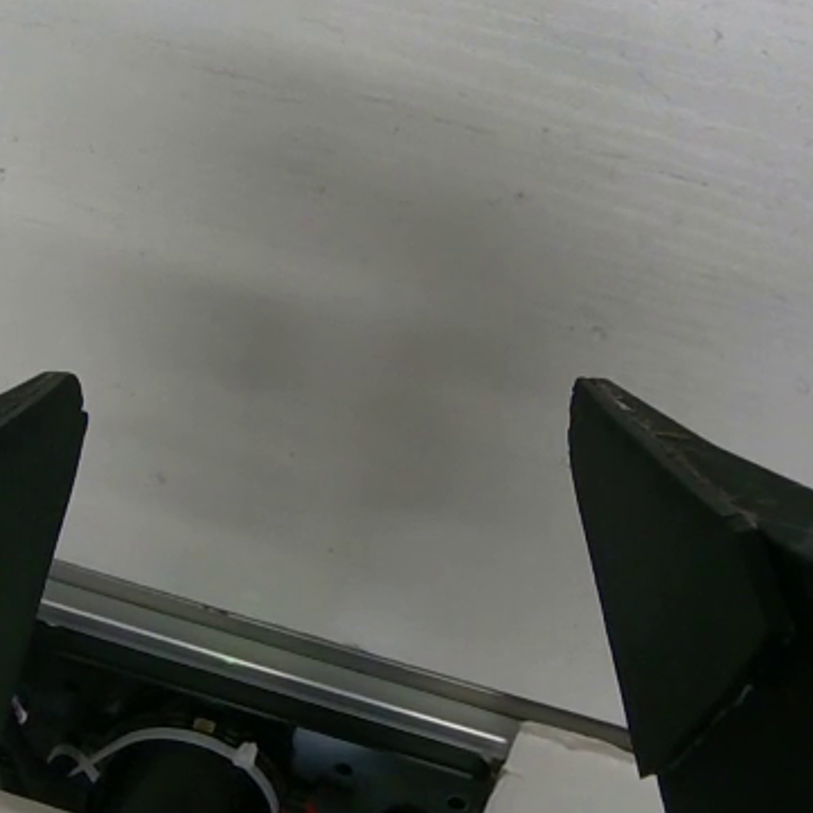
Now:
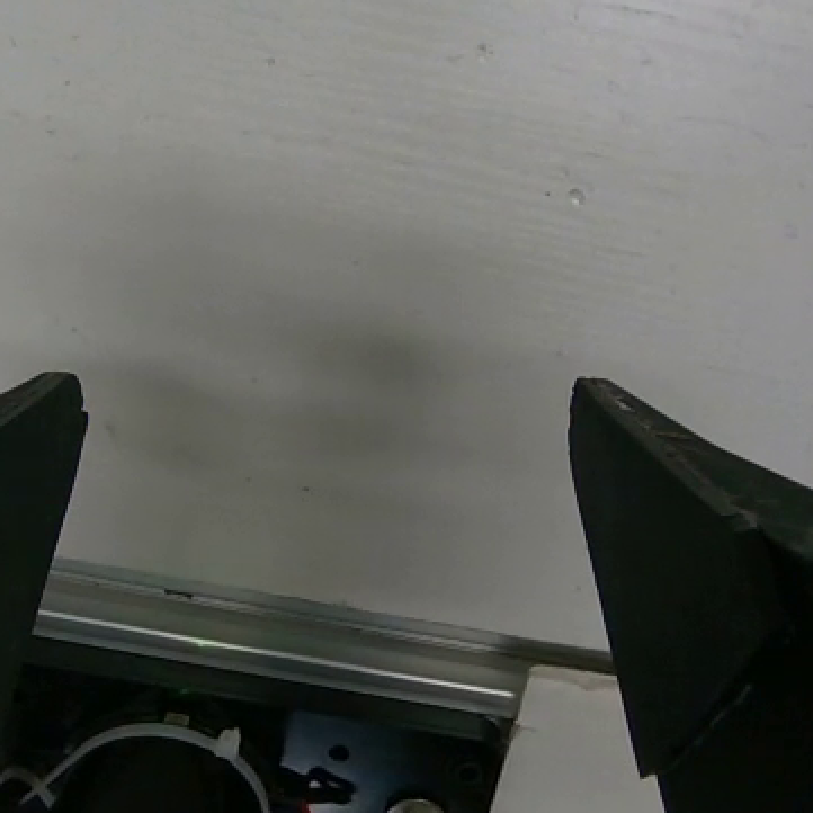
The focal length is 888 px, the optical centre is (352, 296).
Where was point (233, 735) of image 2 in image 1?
[250, 747]
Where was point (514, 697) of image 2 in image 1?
[505, 743]
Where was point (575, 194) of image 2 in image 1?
[601, 331]
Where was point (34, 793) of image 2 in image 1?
[81, 769]
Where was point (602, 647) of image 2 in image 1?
[589, 715]
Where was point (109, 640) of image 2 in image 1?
[149, 645]
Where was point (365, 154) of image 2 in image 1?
[407, 274]
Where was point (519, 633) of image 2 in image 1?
[513, 692]
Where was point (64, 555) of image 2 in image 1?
[105, 570]
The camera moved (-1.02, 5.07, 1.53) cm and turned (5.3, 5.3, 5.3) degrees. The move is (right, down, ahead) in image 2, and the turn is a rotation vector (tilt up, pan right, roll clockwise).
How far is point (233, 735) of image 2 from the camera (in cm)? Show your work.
Same point in image 1: (250, 747)
Lens distortion: small
Corrected for the turn = (250, 747) rotated by (-5.3, -5.3, -5.3) degrees = (207, 875)
Shift in y = 875 - 735 = 140 px
Pixels from centre = 875 - 296 = 579 px
Depth = (focal length * move down - pixels from centre * move ahead) / shift = (888 * 5.07 - 579 * 1.53) / 140 = (4502.16 - 885.87) / 140 = 3616.29 / 140 = 25.8 cm
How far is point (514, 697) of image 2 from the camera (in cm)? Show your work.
Same point in image 1: (505, 743)
Lens distortion: small
Corrected for the turn = (505, 743) rotated by (-5.3, -5.3, -5.3) degrees = (473, 831)
Shift in y = 831 - 697 = 134 px
Pixels from centre = 831 - 296 = 535 px
Depth = (focal length * move down - pixels from centre * move ahead) / shift = (888 * 5.07 - 535 * 1.53) / 134 = (4502.16 - 818.55) / 134 = 3683.61 / 134 = 27.5 cm
